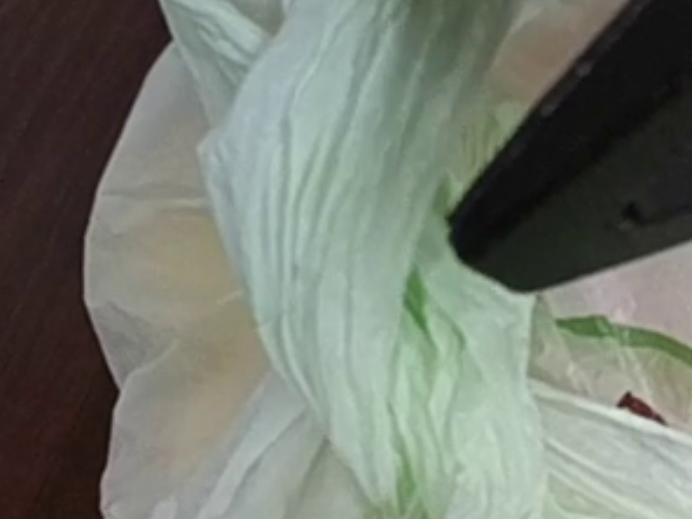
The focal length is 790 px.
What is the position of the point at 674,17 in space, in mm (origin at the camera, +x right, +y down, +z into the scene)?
(24, -17, 51)

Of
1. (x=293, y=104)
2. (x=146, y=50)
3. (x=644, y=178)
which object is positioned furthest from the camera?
(x=146, y=50)

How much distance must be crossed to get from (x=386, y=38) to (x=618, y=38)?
0.242ft

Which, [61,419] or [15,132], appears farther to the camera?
[15,132]

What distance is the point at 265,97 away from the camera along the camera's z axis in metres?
0.123

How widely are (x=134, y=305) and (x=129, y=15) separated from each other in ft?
0.502

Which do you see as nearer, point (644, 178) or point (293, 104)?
point (644, 178)

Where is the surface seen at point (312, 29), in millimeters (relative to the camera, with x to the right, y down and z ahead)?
(-6, -38, 126)

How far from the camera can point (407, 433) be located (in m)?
0.110

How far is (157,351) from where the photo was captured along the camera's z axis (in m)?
0.233

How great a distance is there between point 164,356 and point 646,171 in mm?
191

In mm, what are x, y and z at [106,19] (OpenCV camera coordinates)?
(-109, -103, 329)

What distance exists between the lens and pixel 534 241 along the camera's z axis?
6.9 centimetres

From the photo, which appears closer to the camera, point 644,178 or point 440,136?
point 644,178

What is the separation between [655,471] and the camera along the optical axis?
0.120 m

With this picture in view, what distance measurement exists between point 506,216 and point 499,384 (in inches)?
2.04

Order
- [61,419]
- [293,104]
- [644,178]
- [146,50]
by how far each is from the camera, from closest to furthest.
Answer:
[644,178]
[293,104]
[61,419]
[146,50]

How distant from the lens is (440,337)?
11.6 cm

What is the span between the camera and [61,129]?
31.7cm

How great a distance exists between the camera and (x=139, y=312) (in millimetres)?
237

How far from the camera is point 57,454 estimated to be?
11.09 inches

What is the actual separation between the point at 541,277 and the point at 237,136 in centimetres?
6.3

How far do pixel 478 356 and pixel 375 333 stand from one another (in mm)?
16
